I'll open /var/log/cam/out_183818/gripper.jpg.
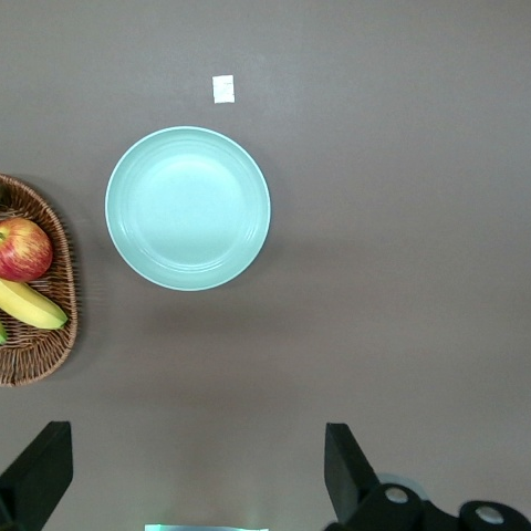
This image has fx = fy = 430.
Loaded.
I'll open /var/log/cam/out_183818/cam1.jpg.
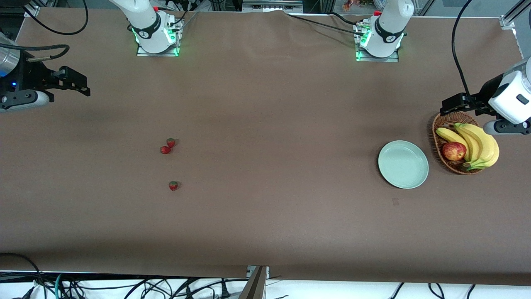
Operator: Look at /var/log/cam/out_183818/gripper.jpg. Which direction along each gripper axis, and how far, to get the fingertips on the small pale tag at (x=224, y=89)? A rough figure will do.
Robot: 1 cm to the right, then 24 cm up, then 36 cm forward
